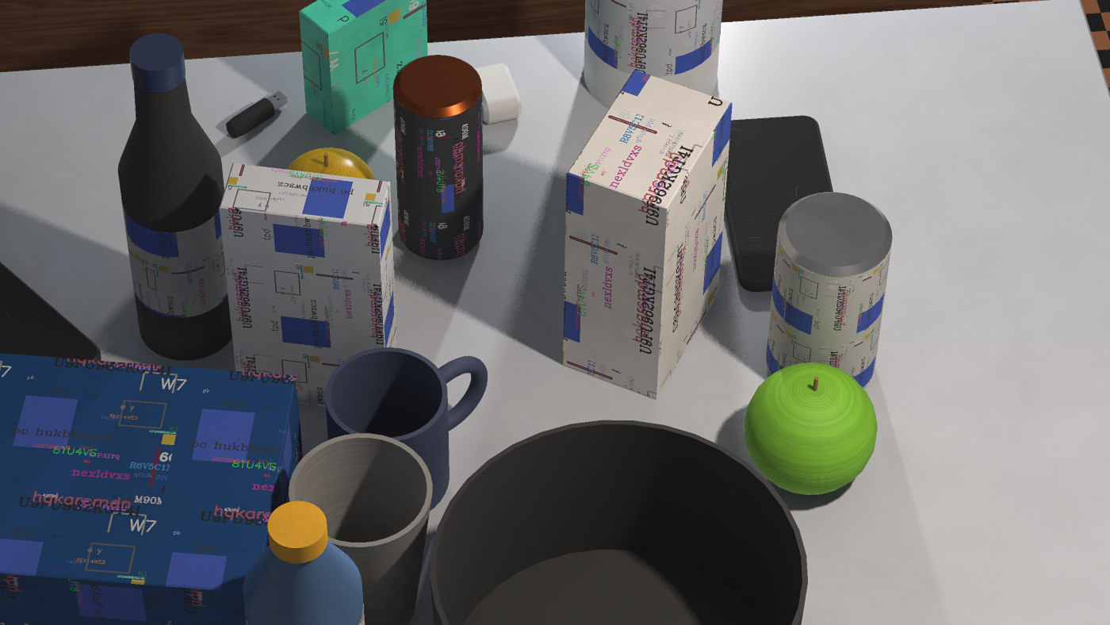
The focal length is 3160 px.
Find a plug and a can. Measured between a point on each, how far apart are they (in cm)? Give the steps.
Plug: pixel (499, 93), depth ≈ 203.4 cm
Can: pixel (439, 156), depth ≈ 189.0 cm
Gap across the image ≈ 5.8 cm
Depth gap = 203.4 − 189.0 = 14.4 cm
Total distance = √(gap across the image² + depth gap²) = √(5.8² + 14.4²) = 15.5 cm
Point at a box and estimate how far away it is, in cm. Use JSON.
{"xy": [357, 55], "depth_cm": 200.0}
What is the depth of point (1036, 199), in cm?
200.5
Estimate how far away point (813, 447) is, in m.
1.797
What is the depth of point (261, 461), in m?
1.740
